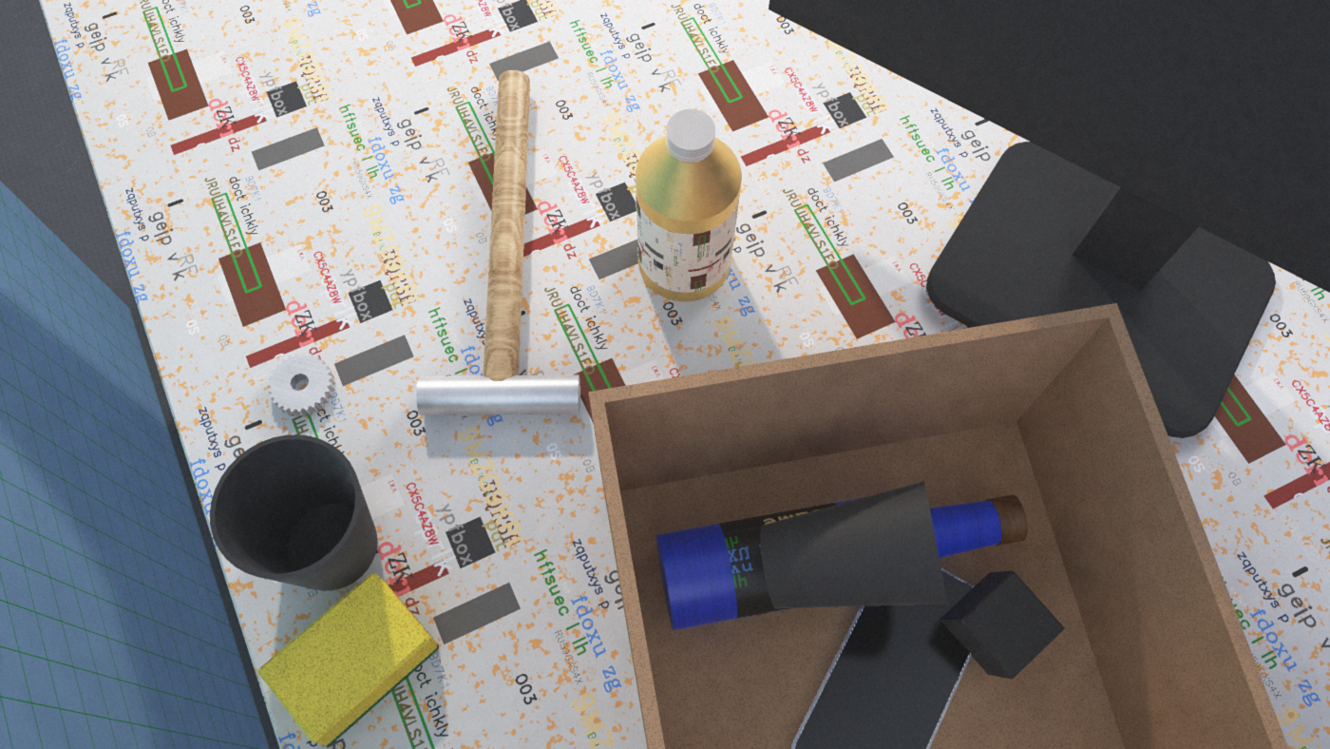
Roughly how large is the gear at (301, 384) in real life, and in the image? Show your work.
True size ≈ 4.4 cm
Edge pixels: (278, 408), (324, 362)
Apparent size = √((324 − 278)² + (408 − 362)²) = 65 px
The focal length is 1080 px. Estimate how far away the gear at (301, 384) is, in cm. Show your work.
Depth = focal length × true size ÷ apparent size = 1080 × 4.4 ÷ 65 = 73.1 cm
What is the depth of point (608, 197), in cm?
82.9
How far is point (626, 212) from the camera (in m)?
0.824
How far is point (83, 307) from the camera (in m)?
1.544
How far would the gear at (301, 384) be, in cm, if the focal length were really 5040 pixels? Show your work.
Depth = focal length × true size ÷ apparent size = 5040 × 4.4 ÷ 65 = 341.2 cm
